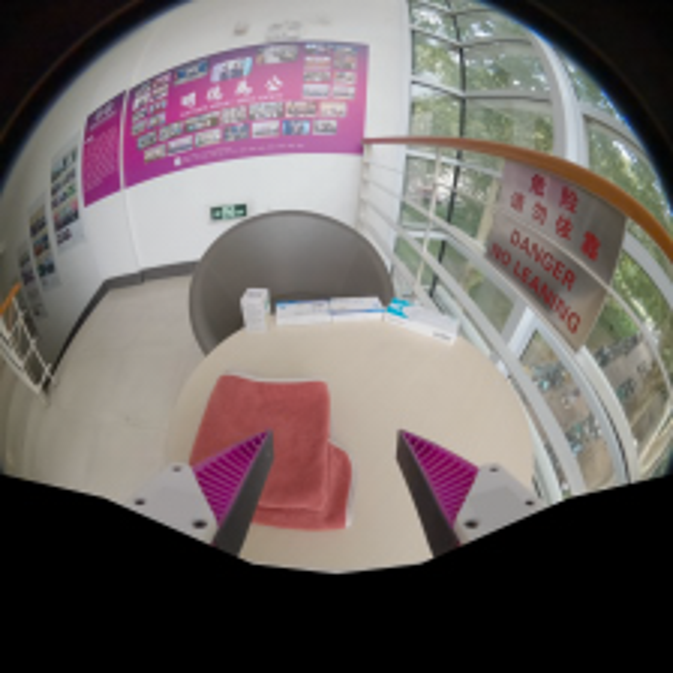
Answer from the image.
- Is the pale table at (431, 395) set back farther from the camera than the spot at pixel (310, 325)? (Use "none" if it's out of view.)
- No
